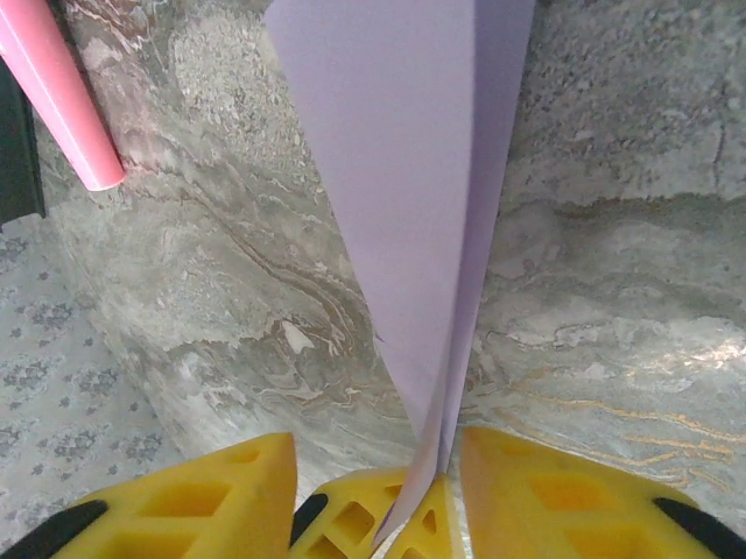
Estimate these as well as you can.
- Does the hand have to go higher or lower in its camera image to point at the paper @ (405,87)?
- As shown by the wrist cam, the gripper reaches the paper @ (405,87) in aim by moving up.
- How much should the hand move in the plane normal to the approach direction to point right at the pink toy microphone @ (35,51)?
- To line the gripper up with the pink toy microphone @ (35,51) in its own frame, it should move 0.156 m to the left and 0.078 m up.
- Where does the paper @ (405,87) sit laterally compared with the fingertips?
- Relative to the jaws, the side-to-side position of the paper @ (405,87) is 0.007 m to the right.
